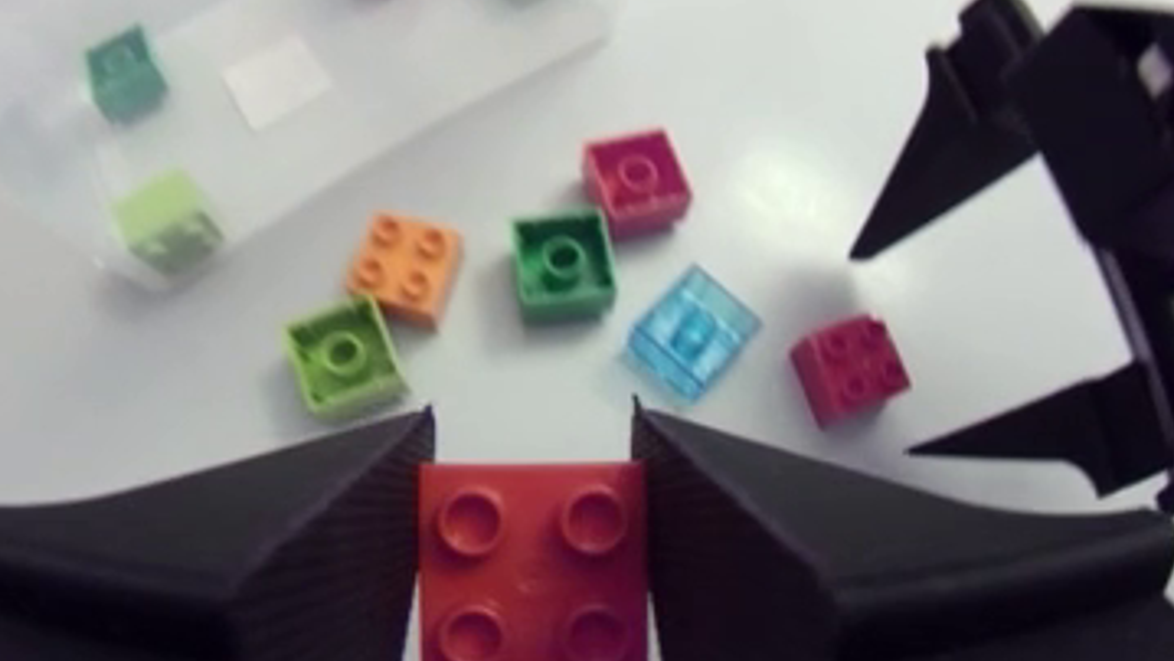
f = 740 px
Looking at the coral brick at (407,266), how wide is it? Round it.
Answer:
0.03 m or so.
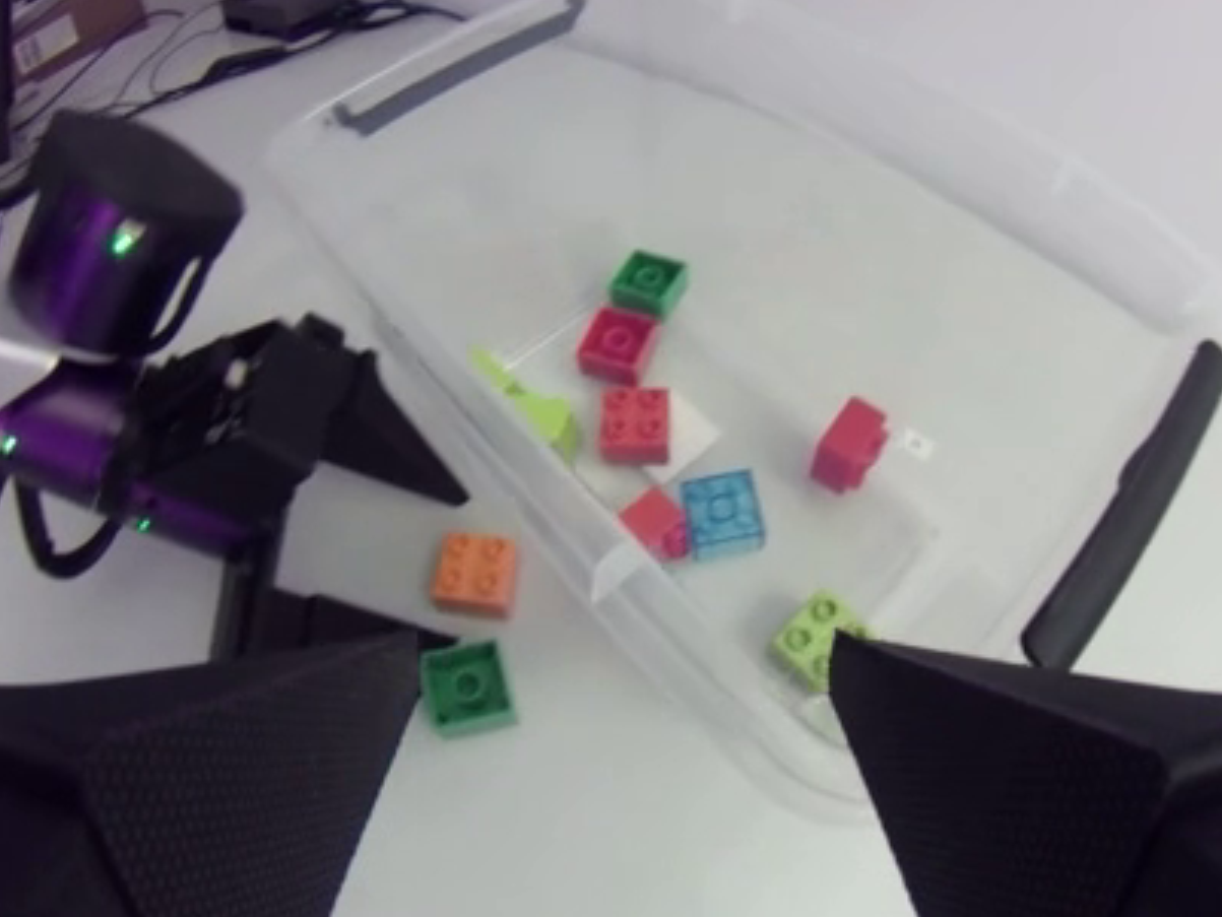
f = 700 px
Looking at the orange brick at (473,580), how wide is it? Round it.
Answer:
0.03 m or so.
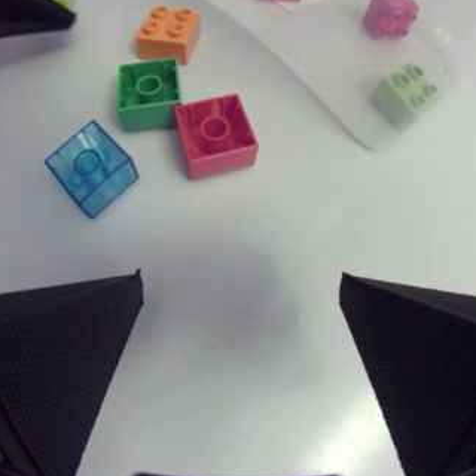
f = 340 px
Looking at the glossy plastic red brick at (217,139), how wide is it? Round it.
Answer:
0.03 m or so.
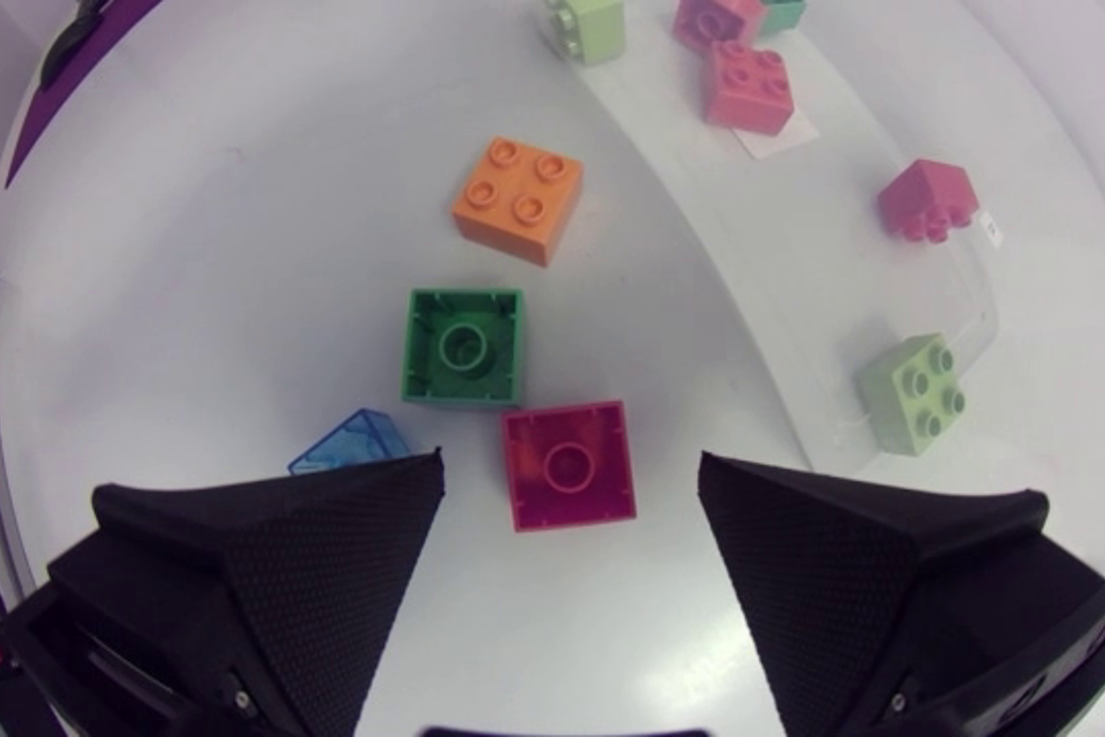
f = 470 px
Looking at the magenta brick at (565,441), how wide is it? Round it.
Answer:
0.03 m or so.
